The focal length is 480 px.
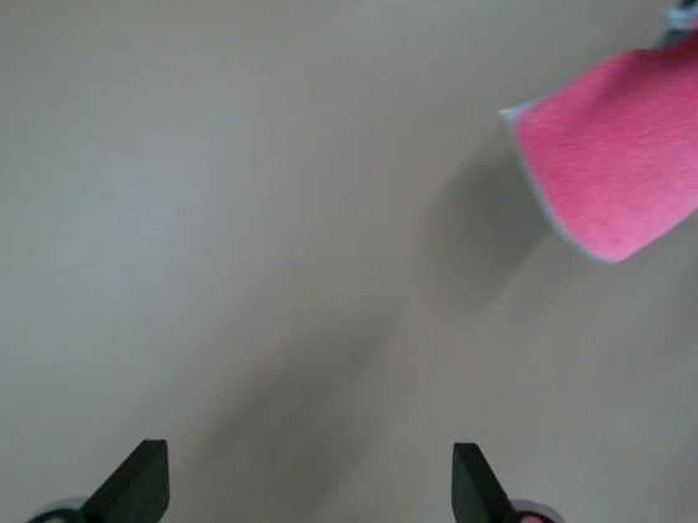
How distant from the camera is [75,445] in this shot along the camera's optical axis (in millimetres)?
381

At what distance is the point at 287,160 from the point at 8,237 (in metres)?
0.236

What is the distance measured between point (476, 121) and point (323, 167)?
177 millimetres

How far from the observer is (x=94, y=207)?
0.394m

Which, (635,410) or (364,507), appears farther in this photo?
(635,410)

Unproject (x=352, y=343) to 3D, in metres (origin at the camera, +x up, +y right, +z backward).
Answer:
(-0.078, 0.003, -0.458)

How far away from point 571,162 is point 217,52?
31.9 cm

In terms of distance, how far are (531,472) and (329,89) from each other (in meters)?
0.449

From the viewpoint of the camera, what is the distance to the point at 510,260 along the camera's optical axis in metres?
0.516

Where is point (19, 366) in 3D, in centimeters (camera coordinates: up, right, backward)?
(-8.3, -26.0, -37.2)

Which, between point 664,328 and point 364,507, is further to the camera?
point 664,328

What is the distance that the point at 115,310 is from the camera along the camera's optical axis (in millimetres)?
396

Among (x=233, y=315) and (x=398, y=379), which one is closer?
(x=233, y=315)

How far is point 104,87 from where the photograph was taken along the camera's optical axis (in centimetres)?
40.1

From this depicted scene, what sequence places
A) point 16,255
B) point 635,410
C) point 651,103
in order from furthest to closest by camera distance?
point 635,410, point 16,255, point 651,103

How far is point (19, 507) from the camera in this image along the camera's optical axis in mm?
367

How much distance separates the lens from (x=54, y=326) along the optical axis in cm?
38.1

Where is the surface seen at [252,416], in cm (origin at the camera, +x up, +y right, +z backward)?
(-13.8, -8.6, -42.6)

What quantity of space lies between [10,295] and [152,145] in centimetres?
16.5

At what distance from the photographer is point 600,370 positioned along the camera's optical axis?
1.796 ft

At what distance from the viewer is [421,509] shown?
472 millimetres

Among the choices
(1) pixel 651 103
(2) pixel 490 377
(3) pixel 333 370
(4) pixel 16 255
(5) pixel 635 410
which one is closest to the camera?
(1) pixel 651 103

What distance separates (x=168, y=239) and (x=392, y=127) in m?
0.238
